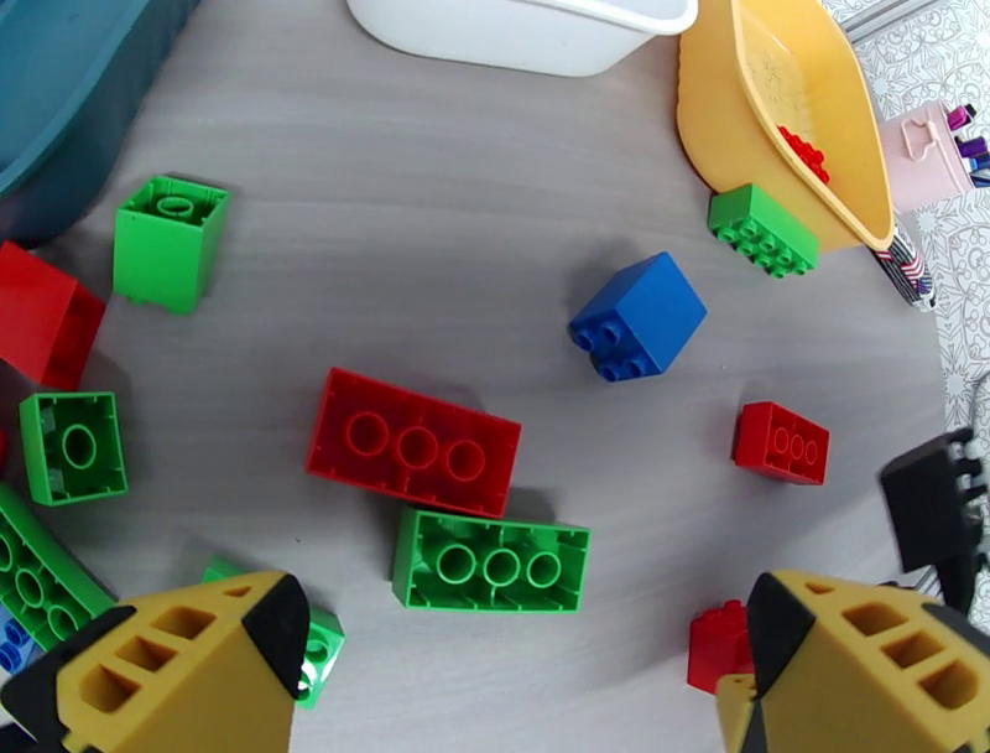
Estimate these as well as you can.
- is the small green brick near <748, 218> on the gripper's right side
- Yes
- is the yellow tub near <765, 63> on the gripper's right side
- Yes
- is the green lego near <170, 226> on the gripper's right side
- No
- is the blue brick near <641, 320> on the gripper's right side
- Yes
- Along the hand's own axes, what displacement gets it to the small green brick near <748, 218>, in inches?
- Right 4.7 inches, up 1.7 inches, forward 7.3 inches
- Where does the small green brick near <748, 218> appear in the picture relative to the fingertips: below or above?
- Above
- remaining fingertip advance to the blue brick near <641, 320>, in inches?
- 4.7 inches
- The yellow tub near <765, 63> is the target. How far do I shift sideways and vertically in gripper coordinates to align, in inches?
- Right 8.0 inches, up 5.9 inches
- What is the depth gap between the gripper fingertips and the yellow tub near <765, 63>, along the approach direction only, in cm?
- 33.4 centimeters
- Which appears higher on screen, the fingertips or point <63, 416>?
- Point <63, 416>
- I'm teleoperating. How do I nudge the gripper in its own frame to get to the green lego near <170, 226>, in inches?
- Left 3.9 inches, up 2.6 inches, forward 2.6 inches
